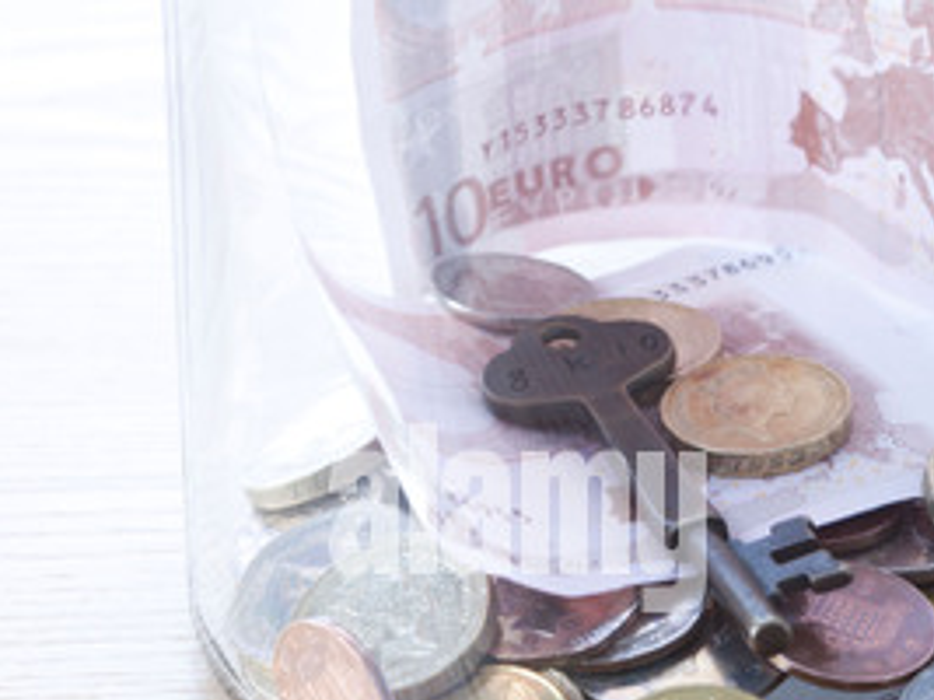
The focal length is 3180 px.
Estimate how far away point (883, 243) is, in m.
0.452
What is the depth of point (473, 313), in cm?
43.3
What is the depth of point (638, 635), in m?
0.396
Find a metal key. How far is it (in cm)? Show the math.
Position in the image: (620, 418)
Endpoints: (533, 327), (788, 642)
Size in pixels = sqrt((788 - 533)^2 + (642 - 327)^2) = 405 px
Actual size: about 5.3 cm
Depth = focal length * actual size / size in pixels = 3180 * 5.3 / 405 = 41.6 cm
